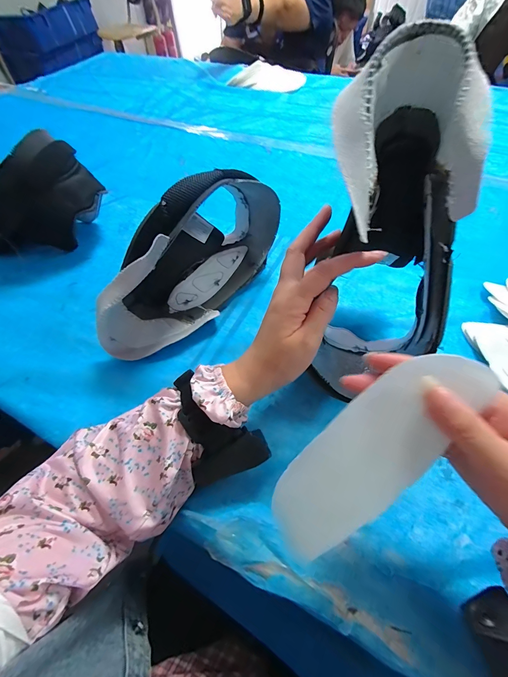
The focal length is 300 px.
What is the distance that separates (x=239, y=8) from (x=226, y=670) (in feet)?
4.766

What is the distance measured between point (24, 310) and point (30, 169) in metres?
0.196

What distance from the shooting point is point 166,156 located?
0.679 metres

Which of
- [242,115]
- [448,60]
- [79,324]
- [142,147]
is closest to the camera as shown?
[448,60]

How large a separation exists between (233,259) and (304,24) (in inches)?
46.85

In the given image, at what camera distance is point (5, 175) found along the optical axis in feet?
1.351

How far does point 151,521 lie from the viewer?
0.832ft

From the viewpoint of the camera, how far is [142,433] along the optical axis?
10.32 inches

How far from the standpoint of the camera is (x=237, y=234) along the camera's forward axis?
0.483m

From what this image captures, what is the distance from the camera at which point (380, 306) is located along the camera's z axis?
411 mm

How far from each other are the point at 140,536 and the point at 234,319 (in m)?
0.258

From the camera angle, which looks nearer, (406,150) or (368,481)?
(368,481)

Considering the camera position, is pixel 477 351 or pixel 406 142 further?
pixel 477 351

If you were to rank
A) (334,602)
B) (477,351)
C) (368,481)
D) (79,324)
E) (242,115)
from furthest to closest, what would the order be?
(242,115)
(79,324)
(477,351)
(334,602)
(368,481)

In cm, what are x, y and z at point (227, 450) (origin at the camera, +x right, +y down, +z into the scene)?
(-2.4, 10.3, 27.8)

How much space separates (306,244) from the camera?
26.2cm

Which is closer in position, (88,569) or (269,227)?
(88,569)

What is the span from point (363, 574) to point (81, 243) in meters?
0.581

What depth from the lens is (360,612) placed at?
24.4 cm

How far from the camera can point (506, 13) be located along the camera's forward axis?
2.668ft

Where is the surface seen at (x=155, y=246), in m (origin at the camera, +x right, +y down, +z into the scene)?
(-0.100, -0.093, 0.307)

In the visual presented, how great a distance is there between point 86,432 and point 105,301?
0.447 feet

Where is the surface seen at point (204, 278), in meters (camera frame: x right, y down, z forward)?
(-0.071, -0.086, 0.434)
